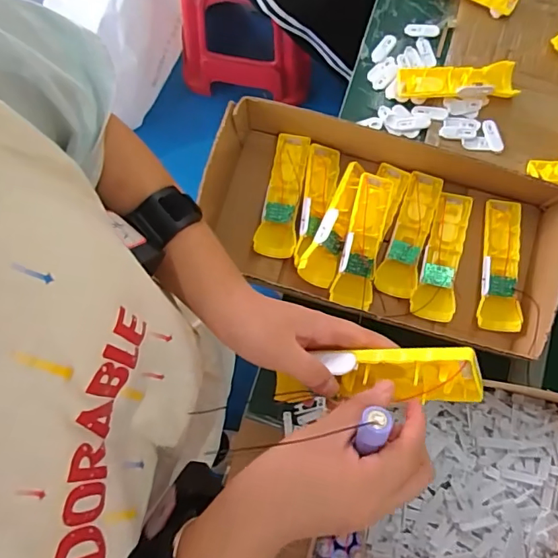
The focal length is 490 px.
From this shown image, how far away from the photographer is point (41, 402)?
232 millimetres

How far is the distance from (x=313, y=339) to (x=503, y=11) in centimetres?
62.8

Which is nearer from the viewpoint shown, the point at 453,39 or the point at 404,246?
the point at 404,246

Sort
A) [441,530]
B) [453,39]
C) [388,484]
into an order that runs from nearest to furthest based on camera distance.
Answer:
1. [388,484]
2. [441,530]
3. [453,39]

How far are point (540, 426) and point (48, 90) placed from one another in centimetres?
52.3

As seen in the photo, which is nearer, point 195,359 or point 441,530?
point 195,359

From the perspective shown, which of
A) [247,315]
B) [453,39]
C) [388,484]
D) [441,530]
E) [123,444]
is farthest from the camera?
[453,39]

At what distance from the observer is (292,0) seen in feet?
3.259

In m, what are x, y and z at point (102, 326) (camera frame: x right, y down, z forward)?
(-0.092, 0.024, 0.259)

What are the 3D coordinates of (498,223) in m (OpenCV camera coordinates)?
(0.278, -0.071, 0.610)

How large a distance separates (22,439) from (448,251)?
20.53 inches

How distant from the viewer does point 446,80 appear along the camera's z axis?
0.660 metres

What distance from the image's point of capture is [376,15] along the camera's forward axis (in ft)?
2.325

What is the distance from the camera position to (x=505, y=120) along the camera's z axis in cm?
67.3

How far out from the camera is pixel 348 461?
0.947 ft

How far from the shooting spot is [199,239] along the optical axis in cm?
37.6

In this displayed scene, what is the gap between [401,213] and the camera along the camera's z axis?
62.5 centimetres

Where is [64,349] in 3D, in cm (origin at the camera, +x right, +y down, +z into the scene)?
(-10.4, 3.4, 24.0)

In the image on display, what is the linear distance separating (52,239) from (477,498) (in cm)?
45.7

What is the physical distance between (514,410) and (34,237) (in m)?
0.474

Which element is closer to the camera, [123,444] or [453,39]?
[123,444]

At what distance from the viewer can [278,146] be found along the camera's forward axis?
2.081ft

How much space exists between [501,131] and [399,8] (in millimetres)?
242
